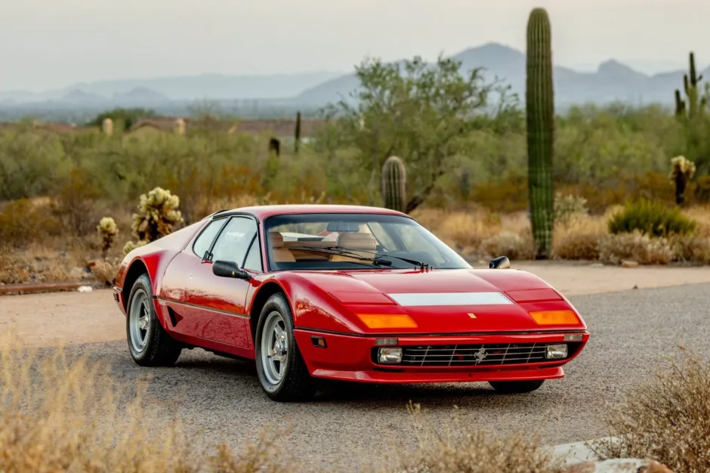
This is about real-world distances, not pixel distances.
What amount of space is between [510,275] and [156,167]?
23.5 meters

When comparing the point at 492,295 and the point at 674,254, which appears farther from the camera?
the point at 674,254

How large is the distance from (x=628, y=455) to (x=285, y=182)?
2876 centimetres

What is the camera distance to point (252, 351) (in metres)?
8.51

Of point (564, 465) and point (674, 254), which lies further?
point (674, 254)

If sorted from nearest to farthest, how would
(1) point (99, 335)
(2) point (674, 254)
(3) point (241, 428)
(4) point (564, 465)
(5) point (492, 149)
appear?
(4) point (564, 465), (3) point (241, 428), (1) point (99, 335), (2) point (674, 254), (5) point (492, 149)

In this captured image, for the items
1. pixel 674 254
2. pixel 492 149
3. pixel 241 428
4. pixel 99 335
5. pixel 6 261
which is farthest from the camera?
pixel 492 149

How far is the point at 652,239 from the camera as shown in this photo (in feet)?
74.8

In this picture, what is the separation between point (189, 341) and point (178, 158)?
75.7 ft

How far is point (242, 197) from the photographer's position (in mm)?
26781

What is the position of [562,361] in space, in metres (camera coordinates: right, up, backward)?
(1.39, -0.84, -8.09)

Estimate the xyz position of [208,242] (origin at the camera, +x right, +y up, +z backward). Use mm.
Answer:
(-1182, -46, -9727)

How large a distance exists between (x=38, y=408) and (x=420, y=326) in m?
2.52

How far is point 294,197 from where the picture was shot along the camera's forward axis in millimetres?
29766

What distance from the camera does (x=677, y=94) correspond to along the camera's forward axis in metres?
46.0

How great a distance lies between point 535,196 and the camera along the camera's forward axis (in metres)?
23.2

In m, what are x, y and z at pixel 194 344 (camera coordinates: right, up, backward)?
(-1.27, -0.85, -9.50)

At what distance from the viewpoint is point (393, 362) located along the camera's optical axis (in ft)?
24.9

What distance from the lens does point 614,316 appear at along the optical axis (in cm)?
1400

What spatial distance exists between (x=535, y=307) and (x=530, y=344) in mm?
266

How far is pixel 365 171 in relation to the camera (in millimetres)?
34562

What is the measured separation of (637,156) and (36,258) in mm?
28375

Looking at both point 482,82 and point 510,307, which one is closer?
point 510,307
